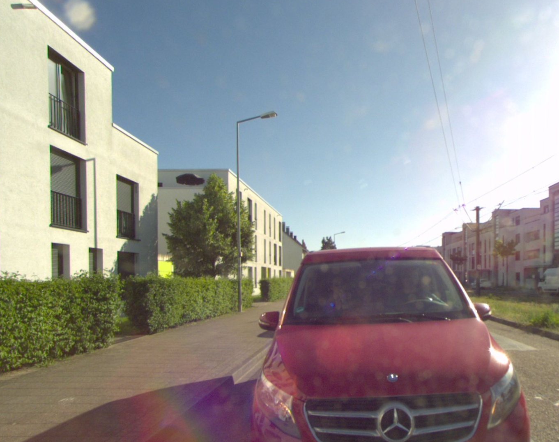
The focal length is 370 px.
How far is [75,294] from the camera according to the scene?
304 inches

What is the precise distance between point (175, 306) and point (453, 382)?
10.2 metres

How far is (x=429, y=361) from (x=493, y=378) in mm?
429

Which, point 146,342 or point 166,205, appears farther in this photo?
point 166,205

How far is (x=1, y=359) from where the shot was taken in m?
6.31

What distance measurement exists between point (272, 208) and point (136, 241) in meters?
25.2

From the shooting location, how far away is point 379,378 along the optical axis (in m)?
2.12

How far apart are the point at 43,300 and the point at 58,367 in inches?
53.4

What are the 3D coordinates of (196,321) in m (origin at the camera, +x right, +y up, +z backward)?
(-2.62, -3.40, -12.98)

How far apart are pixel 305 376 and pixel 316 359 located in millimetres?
221

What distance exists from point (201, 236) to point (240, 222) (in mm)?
2734

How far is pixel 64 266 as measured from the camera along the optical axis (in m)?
13.1

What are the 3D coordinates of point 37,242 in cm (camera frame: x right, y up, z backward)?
(-642, -75, -1211)

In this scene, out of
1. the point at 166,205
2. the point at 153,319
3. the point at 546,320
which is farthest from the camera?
the point at 166,205

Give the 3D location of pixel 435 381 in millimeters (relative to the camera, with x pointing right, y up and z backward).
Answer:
(953, -965, -2014)

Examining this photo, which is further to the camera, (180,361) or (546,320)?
(546,320)

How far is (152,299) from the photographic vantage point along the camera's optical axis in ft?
34.1

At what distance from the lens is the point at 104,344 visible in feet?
27.4

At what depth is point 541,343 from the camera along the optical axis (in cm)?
728

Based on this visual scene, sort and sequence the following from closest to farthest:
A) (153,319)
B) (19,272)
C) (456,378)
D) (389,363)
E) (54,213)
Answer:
(456,378), (389,363), (153,319), (19,272), (54,213)

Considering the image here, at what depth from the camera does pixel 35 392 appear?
582 centimetres

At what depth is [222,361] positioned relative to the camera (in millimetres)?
7432

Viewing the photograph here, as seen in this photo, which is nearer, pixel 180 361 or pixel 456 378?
pixel 456 378
